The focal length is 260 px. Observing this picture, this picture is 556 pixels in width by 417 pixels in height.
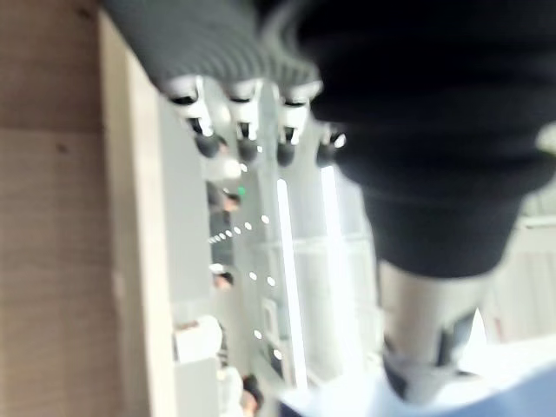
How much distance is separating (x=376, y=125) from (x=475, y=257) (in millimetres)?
37

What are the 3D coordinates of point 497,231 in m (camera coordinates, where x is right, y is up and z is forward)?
(0.044, -0.004, 0.054)

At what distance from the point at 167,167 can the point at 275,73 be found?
13.1 centimetres

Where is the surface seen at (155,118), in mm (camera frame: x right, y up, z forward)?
(-70, 51, 141)

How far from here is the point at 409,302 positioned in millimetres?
68

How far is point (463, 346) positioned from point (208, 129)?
0.12 meters

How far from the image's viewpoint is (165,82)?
8.1 centimetres

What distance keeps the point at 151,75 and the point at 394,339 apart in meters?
0.10

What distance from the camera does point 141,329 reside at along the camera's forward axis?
0.409 feet

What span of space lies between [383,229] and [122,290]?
0.415ft

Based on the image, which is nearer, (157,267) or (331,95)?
(331,95)

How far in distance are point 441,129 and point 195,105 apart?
0.09 m

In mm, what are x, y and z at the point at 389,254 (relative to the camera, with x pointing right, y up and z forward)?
(27, -10, 66)

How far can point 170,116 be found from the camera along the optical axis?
6.94 inches

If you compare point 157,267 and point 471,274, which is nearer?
point 471,274

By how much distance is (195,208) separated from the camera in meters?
0.18

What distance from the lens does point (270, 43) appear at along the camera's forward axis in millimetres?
52

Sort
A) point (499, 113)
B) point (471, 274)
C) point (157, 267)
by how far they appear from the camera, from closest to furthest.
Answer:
point (499, 113), point (471, 274), point (157, 267)

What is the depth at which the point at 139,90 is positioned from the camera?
13.6 cm

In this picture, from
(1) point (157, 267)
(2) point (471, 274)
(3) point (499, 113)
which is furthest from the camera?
(1) point (157, 267)

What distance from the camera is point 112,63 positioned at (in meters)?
0.14

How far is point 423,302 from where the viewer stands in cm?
6.7
